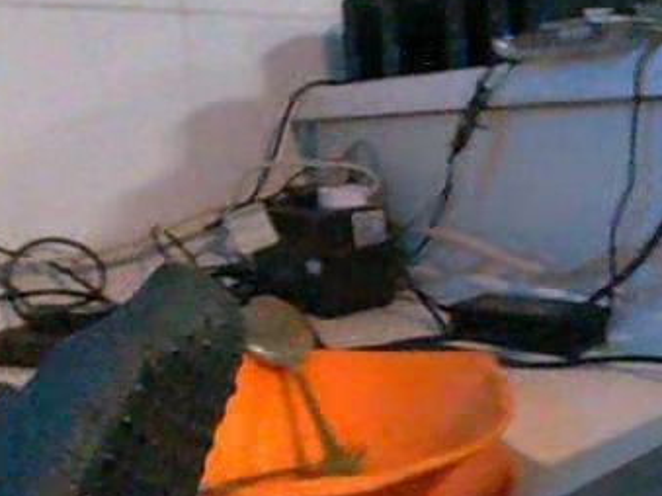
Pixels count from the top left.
please estimate depth for the spot at pixel (8,293)
1: 814 millimeters 2: 393 millimeters
=> 1: 814 millimeters
The bowl at pixel (350,422) — depth?
1: 116 millimeters 2: 443 millimeters 3: 227 millimeters
=> 2: 443 millimeters
Estimate how far from the lens the spot at pixel (305,206) is.
1: 822 millimeters 2: 1660 millimeters 3: 3354 millimeters
=> 1: 822 millimeters
What depth would a depth sensor at the camera report for the spot at pixel (159,389)?
1: 110 millimeters 2: 79 millimeters 3: 40 millimeters 4: 56 millimeters
=> 2: 79 millimeters
How far into the scene is the spot at pixel (520,104), counting from the camera?
1: 326 millimeters 2: 639 millimeters 3: 167 millimeters
=> 2: 639 millimeters
